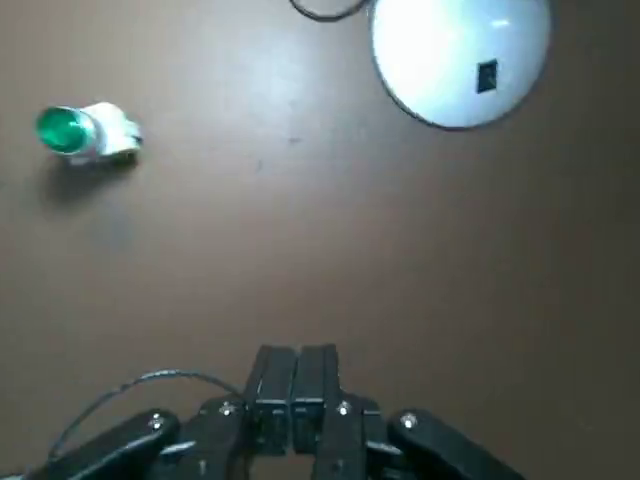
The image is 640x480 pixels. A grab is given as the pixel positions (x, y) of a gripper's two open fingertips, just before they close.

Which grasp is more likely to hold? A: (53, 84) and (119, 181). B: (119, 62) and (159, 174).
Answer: A

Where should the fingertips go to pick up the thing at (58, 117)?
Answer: [[67, 75], [112, 188]]

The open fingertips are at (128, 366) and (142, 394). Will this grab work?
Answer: Yes

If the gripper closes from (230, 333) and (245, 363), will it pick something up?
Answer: No

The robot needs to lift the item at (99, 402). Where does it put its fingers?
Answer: [[129, 365], [143, 394]]

